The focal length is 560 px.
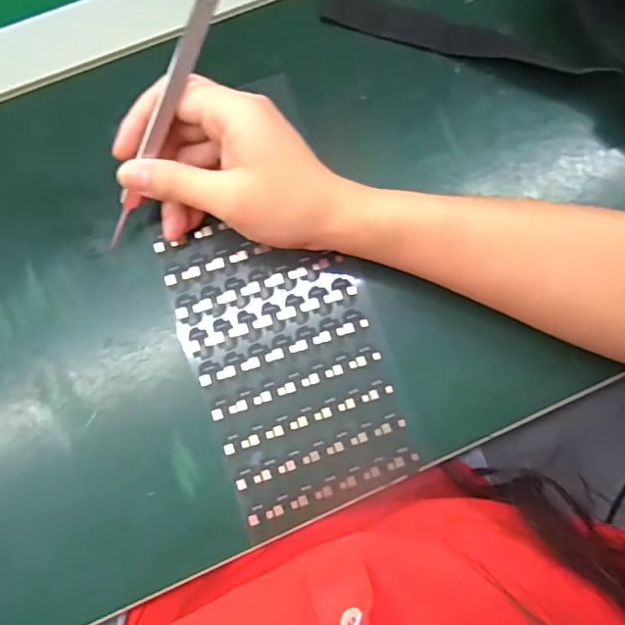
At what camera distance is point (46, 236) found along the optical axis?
1.085 ft

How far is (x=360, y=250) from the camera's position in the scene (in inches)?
11.71

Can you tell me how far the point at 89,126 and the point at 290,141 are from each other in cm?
13.6

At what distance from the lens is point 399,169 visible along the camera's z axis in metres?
0.346

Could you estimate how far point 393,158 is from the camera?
1.136ft

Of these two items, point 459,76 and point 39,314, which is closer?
point 39,314

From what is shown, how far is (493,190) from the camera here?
13.99 inches

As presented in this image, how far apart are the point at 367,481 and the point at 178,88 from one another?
23.3 centimetres

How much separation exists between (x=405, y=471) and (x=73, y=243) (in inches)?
9.21

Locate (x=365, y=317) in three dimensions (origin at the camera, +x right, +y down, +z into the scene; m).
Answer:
(0.032, 0.003, 0.335)

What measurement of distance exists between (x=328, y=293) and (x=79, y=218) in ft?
0.502

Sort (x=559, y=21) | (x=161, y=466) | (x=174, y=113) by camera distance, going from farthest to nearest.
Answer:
(x=559, y=21), (x=161, y=466), (x=174, y=113)

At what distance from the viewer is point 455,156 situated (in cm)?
35.1

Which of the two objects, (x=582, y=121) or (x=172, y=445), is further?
(x=582, y=121)

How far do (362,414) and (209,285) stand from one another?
0.386 ft

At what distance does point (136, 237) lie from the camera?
1.091ft

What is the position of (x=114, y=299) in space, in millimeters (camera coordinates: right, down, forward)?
(-115, -8, 329)

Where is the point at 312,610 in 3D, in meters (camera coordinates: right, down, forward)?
(0.000, 0.138, 0.261)

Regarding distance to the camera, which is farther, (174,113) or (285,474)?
(285,474)

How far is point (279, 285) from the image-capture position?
33.4 centimetres

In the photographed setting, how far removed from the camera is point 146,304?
329 millimetres

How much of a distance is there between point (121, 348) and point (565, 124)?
1.008 ft

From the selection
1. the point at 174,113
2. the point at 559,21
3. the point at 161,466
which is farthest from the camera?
the point at 559,21
